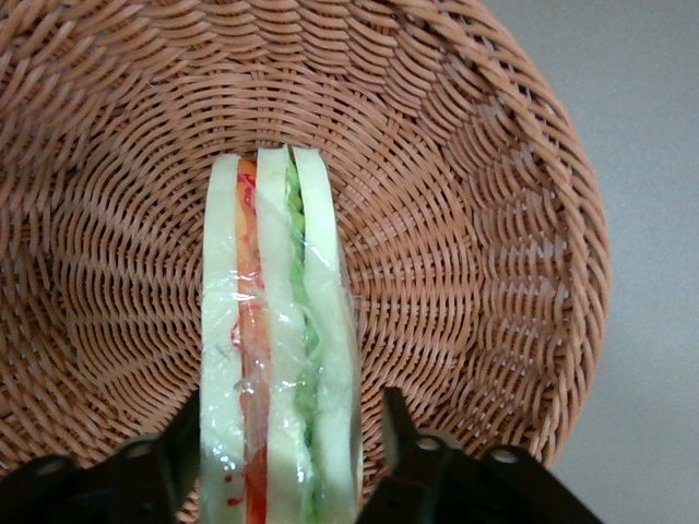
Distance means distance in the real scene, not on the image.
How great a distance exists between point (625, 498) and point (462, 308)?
169 millimetres

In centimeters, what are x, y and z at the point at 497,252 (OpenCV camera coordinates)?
(6.8, -0.7, 20.0)

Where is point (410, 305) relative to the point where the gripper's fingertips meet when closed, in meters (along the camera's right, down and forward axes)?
(0.041, -0.034, 0.048)

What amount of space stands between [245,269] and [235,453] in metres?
0.058

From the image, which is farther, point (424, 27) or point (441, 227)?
point (441, 227)

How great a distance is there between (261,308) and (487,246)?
0.385 feet

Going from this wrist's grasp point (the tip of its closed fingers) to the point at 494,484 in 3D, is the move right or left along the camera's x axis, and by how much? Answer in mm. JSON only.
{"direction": "right", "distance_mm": 46}

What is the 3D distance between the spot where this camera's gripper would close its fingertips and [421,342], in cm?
7.2

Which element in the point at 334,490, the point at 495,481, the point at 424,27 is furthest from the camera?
the point at 424,27

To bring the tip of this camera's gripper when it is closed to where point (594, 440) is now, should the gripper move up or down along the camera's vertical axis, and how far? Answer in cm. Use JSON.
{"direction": "down", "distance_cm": 5.0}

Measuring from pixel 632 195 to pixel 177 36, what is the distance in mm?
230

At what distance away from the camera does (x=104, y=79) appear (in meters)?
0.181

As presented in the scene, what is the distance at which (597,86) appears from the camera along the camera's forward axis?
208mm

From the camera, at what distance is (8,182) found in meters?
0.184

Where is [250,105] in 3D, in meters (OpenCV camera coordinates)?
(-0.047, -0.074, 0.193)

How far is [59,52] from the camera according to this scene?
0.165m

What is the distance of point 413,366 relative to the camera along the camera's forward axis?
0.220 m

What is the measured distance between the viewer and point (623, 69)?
0.676ft

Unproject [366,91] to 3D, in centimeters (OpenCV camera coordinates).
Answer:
(0.6, -7.9, 19.0)

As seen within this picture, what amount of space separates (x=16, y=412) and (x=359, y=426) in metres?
0.175

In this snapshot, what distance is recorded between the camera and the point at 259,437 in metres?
0.121

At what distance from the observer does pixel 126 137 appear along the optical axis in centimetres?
19.6

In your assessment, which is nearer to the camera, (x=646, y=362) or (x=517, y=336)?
(x=517, y=336)

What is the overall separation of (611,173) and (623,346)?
9.7cm

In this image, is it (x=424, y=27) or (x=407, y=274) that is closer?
(x=424, y=27)

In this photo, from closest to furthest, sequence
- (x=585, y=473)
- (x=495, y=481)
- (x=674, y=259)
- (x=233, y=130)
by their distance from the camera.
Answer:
(x=495, y=481), (x=233, y=130), (x=674, y=259), (x=585, y=473)

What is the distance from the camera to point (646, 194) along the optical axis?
0.219 meters
